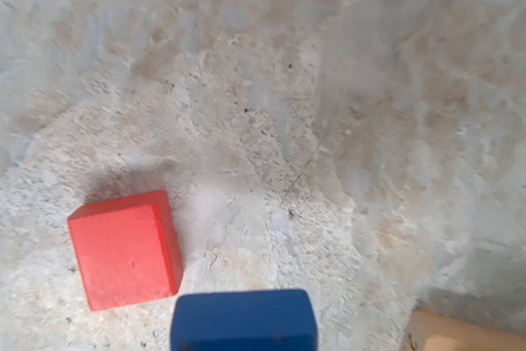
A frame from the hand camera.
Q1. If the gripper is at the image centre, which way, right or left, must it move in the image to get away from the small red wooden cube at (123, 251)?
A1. Right

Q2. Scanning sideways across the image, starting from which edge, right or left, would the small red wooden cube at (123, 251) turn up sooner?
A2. Left

